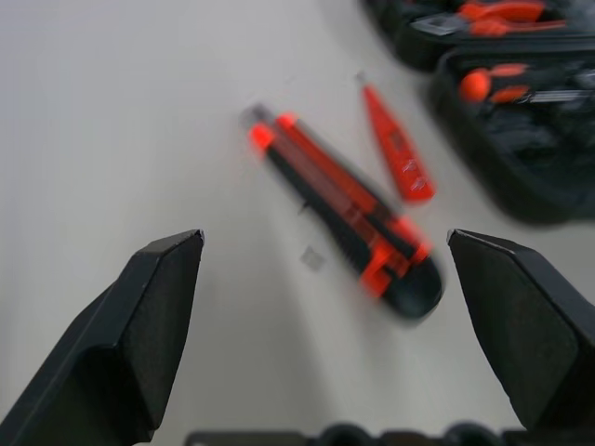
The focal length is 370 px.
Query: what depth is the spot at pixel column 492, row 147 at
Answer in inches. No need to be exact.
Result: 8 in.
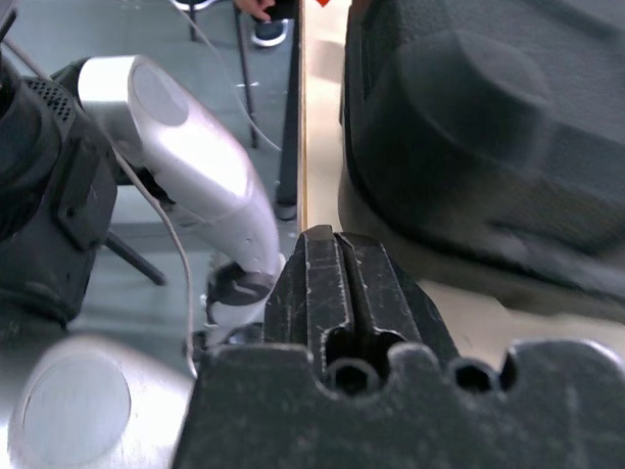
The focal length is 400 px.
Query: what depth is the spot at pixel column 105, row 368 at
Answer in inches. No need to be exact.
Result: 8 in.
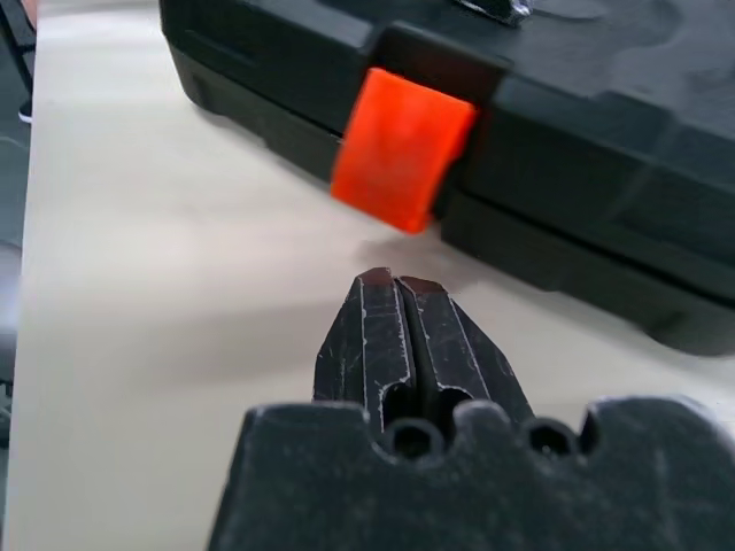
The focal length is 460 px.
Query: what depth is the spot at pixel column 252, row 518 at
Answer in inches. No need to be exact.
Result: 2 in.
